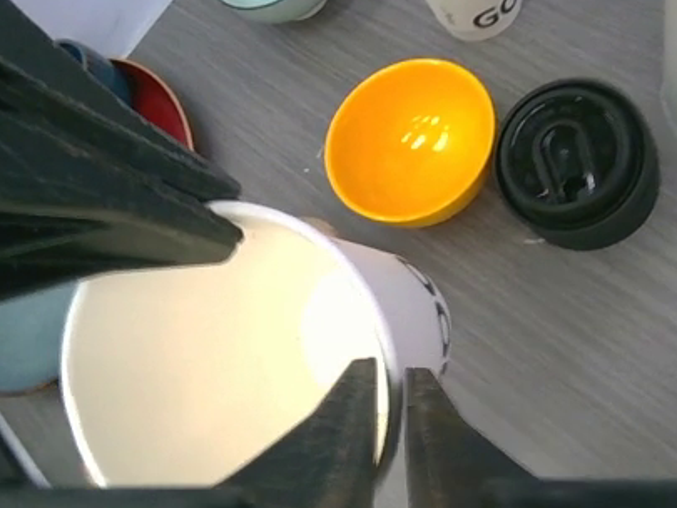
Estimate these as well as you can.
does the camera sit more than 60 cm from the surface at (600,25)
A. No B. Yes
A

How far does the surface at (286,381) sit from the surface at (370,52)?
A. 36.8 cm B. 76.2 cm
A

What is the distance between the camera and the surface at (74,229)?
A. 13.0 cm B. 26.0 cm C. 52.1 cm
A

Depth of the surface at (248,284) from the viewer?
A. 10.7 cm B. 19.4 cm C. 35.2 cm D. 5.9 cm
B

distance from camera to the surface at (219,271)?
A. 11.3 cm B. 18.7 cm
B

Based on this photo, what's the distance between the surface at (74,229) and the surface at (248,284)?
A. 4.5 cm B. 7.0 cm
B

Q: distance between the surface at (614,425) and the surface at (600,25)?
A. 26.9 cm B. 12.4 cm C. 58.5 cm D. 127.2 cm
A

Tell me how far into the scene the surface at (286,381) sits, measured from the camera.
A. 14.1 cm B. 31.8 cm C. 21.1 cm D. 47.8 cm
C

